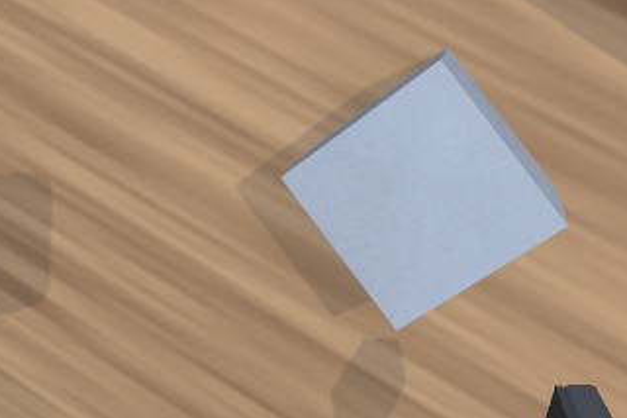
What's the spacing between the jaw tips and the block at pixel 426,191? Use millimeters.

About 50 mm.

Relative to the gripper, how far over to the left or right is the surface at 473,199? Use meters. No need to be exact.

Close to 0.04 m right.

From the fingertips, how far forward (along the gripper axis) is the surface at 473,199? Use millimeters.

Looks like 35 mm.

